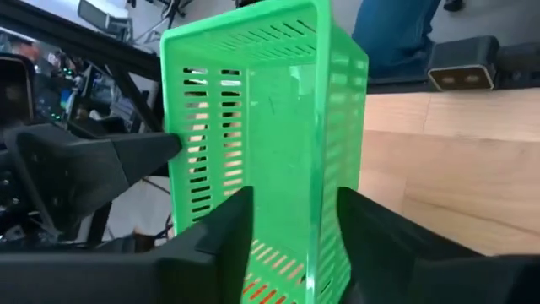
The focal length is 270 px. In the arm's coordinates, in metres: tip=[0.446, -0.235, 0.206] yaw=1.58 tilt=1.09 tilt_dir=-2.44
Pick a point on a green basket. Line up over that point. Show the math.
Green basket: pixel (265, 66)
Where the gripper would land: (473, 236)
Error right in the image ≈ -0.041 m
Error up in the image ≈ 0.104 m
Image right, in the arm's axes = (cos(yaw), sin(yaw)) = (cos(1.58), sin(1.58)) = (-0.009, 1.000)
Image up, in the arm's axes = (-sin(yaw), cos(yaw)) = (-1.000, -0.009)
Move = error right × image right + error up × image up = -0.041 × (-0.009, 1.000) + 0.104 × (-1.000, -0.009) = (-0.104, -0.042) m
New position = tip + move = (0.446, -0.235) + (-0.104, -0.042) = (0.342, -0.277) m
Distance to move = √((-0.104)² + (-0.042)²) = 0.112 m
Lined up before the move (within 0.02 m)? 0.112 ≥ 0.02, so no
